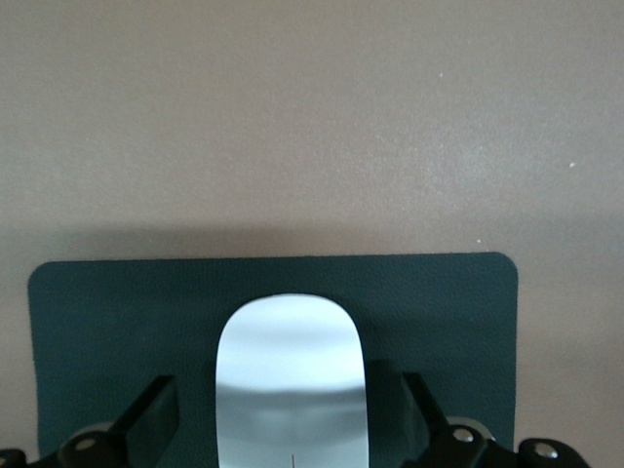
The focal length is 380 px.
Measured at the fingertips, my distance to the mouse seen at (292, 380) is 18mm.
